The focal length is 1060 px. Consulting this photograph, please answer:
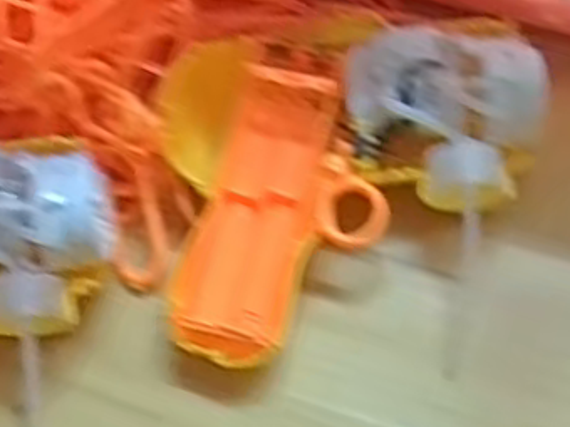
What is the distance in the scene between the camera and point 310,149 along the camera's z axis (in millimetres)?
384

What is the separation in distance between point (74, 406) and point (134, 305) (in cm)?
4.2

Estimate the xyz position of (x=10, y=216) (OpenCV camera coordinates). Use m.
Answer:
(-0.093, 0.001, 0.368)

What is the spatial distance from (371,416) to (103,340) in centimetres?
10.2

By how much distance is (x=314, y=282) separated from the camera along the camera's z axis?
1.272 ft

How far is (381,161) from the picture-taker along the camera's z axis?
383mm

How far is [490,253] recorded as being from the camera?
396mm

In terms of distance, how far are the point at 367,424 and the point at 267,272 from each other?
0.065 m

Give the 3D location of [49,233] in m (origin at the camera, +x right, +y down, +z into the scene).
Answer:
(-0.079, 0.007, 0.362)

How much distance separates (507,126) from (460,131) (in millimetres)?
18

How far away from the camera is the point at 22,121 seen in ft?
1.348

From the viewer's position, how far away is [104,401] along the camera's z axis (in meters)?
0.379

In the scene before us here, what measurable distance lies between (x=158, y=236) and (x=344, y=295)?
2.83 inches

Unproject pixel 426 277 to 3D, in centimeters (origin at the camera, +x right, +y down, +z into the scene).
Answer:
(5.3, 2.4, 39.2)

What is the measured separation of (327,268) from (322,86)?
0.218 ft

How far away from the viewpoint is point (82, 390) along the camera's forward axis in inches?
14.98

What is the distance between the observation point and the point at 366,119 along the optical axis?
0.383 metres

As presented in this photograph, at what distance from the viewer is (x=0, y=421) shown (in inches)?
15.01
